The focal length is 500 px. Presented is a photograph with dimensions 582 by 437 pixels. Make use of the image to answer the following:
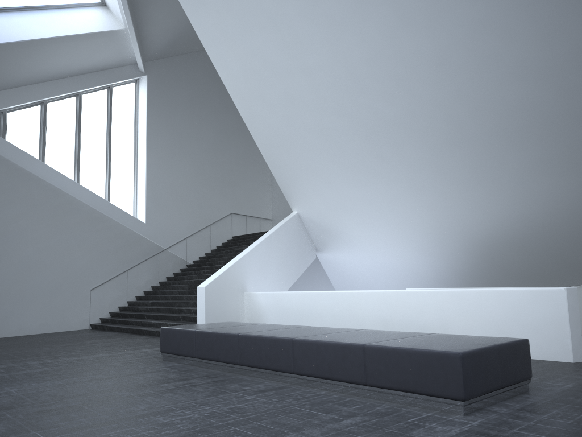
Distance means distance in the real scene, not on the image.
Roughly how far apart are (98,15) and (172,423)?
49.8ft

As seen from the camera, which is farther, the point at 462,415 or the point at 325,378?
the point at 325,378

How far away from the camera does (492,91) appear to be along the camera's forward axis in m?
8.62

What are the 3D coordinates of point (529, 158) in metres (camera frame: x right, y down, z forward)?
(4.37, -1.10, 9.25)

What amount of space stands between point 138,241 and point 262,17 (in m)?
10.7

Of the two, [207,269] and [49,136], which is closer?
[49,136]

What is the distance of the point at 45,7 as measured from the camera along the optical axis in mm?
14752

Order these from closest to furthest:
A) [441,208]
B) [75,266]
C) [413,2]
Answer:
[413,2] < [441,208] < [75,266]

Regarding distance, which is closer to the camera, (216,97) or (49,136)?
(49,136)

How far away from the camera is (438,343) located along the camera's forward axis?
5.41 meters

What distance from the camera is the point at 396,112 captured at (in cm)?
1045

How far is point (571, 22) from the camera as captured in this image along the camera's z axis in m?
6.96

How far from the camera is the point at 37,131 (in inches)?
643

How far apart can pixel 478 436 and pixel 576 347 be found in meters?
4.34

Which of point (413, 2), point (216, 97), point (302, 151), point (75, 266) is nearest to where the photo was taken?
point (413, 2)

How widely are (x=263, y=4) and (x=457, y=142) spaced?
4.85m

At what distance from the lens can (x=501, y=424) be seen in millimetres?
4299

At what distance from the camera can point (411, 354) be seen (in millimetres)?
5039

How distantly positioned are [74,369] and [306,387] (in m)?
4.17

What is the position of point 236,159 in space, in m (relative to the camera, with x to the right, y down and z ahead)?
(-2.63, -2.85, 24.19)

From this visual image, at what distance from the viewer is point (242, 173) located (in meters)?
24.5

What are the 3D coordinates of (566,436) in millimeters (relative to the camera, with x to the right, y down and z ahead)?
(2153, 1700, 3940)

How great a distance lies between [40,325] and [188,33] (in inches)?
486
